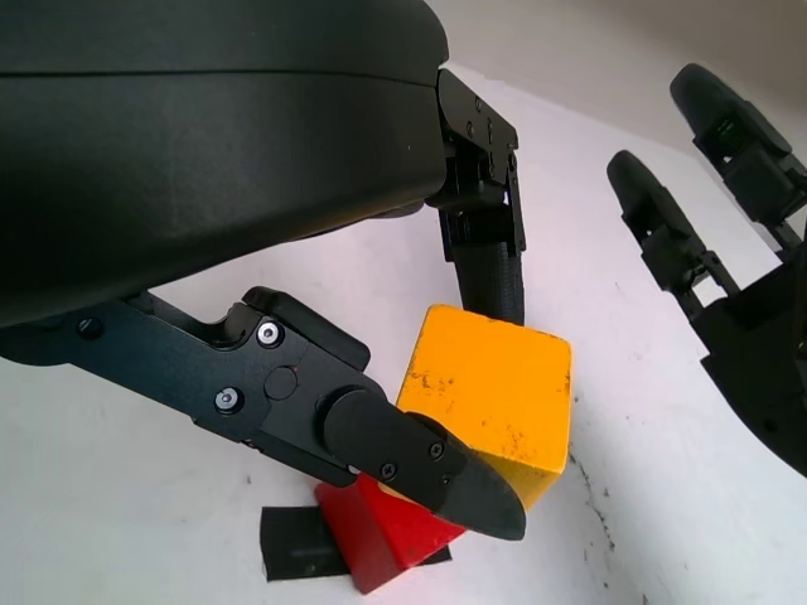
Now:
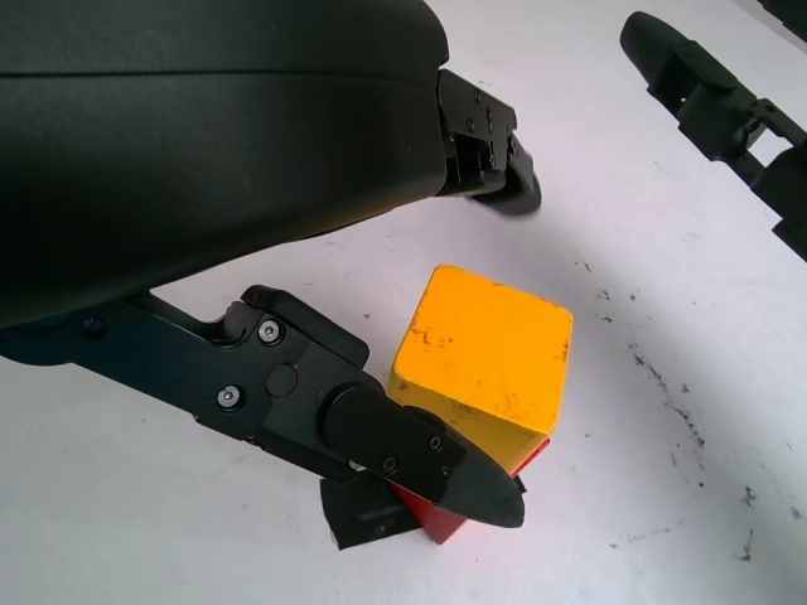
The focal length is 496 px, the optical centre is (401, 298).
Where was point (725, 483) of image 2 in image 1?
[627, 588]
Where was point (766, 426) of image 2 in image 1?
[669, 543]
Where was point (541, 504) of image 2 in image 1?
[464, 574]
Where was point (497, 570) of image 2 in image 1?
out of view
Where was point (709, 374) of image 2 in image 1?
[629, 485]
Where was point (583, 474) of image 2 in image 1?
[504, 554]
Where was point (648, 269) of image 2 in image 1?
[593, 377]
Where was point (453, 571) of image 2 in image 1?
out of view
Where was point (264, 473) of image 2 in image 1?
[210, 490]
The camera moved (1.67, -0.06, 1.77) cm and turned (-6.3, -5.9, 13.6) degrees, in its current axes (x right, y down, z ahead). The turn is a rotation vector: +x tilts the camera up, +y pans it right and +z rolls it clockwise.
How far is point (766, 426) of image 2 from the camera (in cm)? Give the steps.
Same point in image 1: (669, 543)
Lens distortion: small
With the camera's turn undone = (669, 543) rotated by (6.3, 5.9, -13.6) degrees = (772, 417)
Disparity in y = 417 - 426 = -9 px, too small to triangulate
Depth by eye: about 26.1 cm
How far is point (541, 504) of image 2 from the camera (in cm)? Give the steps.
Same point in image 1: (464, 574)
Lens distortion: small
With the camera's turn undone = (464, 574) rotated by (6.3, 5.9, -13.6) degrees = (567, 485)
Disparity in x = 567 - 541 = 26 px
Pixels from centre = 567 - 401 = 166 px
Depth = (focal length * move right - pixels from centre * move ahead) / disparity = (496 * 1.67 - 166 * 1.77) / 26 = (828.32 - 293.82) / 26 = 534.5 / 26 = 20.6 cm
